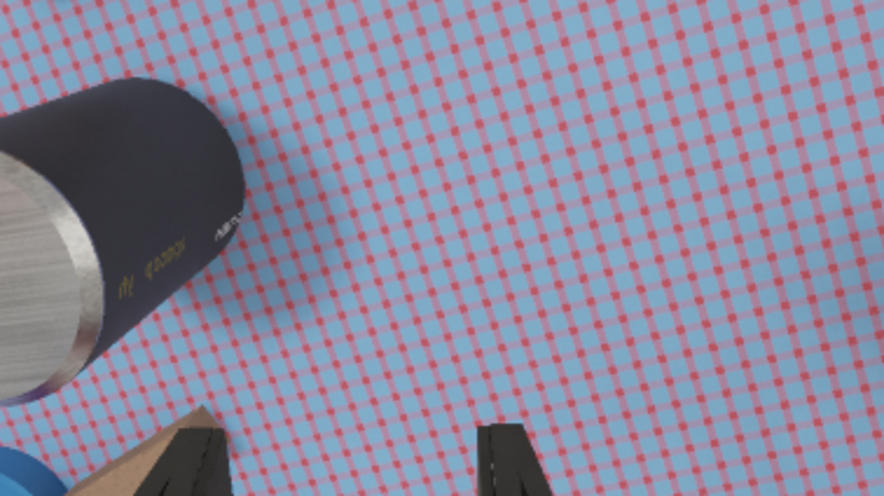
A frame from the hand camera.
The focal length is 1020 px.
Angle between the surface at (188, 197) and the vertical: 0°
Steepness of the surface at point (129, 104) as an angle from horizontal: 90°
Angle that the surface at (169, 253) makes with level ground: 90°
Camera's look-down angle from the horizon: 69°
